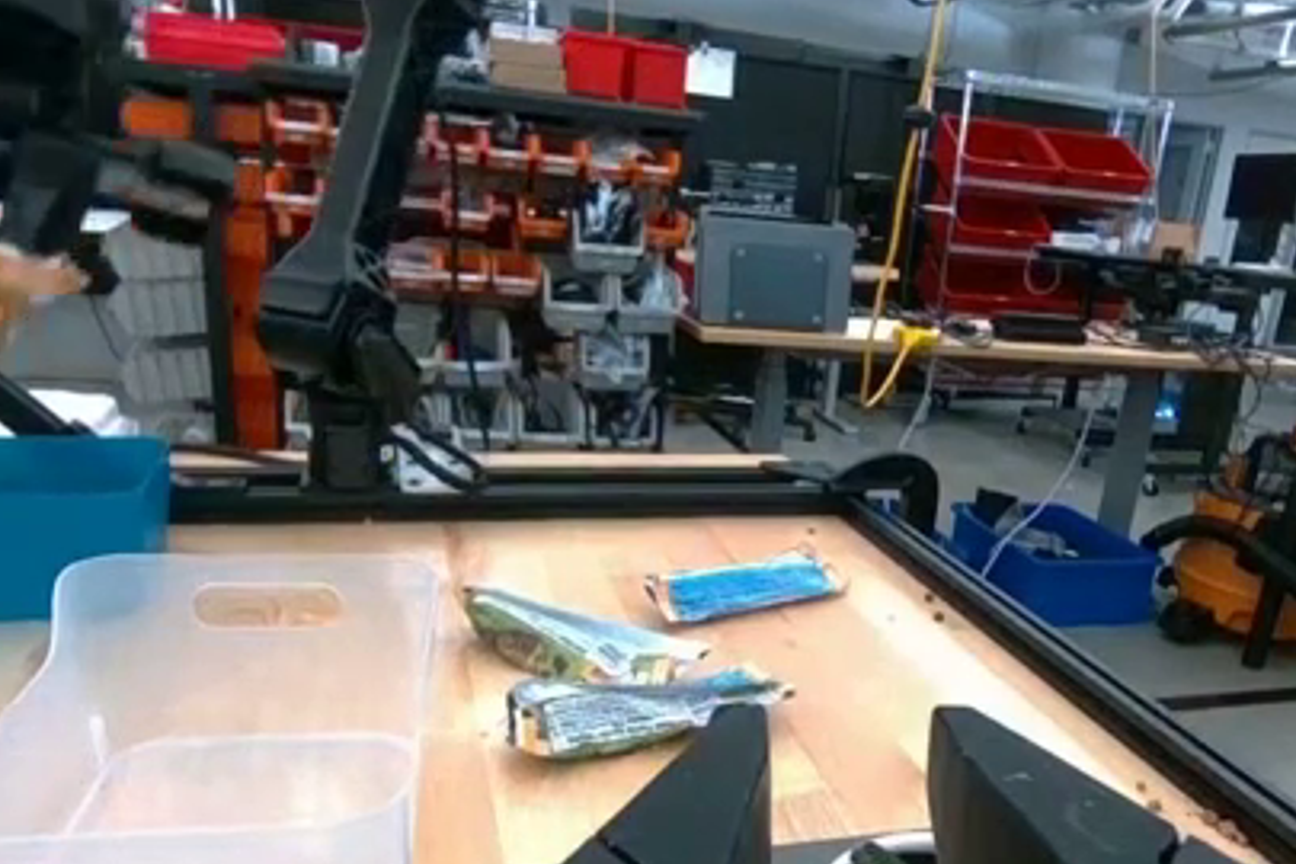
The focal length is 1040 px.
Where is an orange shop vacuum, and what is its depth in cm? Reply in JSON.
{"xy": [1275, 532], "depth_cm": 263.0}
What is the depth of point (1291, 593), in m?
2.60
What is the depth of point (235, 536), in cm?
66.7
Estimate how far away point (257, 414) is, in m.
2.57
